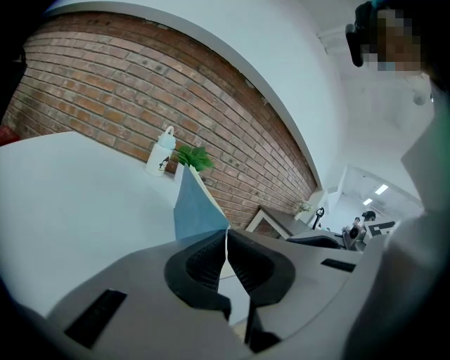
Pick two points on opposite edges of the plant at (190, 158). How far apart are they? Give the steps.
True size: about 15.0 cm
Edges: (176, 157), (210, 160)
Apparent size = sqrt((210 - 176)^2 + (160 - 157)^2) = 34 px
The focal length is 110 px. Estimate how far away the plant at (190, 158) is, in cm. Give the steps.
Distance from the camera = focal length * true size / apparent size = 110 * 15.0 / 34 = 48.5 cm
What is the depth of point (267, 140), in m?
0.75
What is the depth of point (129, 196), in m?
0.24
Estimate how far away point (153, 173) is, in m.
0.41
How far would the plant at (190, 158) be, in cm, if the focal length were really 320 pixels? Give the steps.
Distance from the camera = focal length * true size / apparent size = 320 * 15.0 / 34 = 141.2 cm
